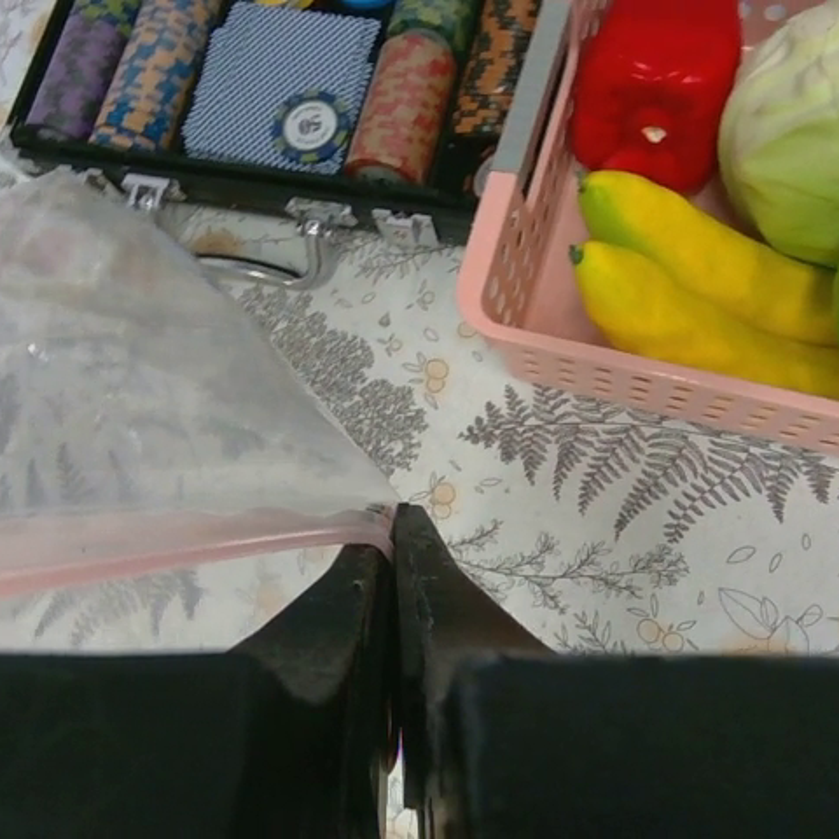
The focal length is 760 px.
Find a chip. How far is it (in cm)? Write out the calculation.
Pixel: (313, 126)
Endpoints: (271, 136), (348, 119)
Apparent size = √((348 - 271)² + (136 - 119)²) = 79 px
Actual size ≈ 4.0 cm
Depth = focal length × actual size / apparent size = 760 × 4.0 / 79 = 38.5 cm
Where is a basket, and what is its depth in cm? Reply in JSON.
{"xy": [514, 287], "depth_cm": 32.4}
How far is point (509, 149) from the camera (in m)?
0.29
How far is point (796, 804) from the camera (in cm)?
2.9
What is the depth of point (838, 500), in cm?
31.2
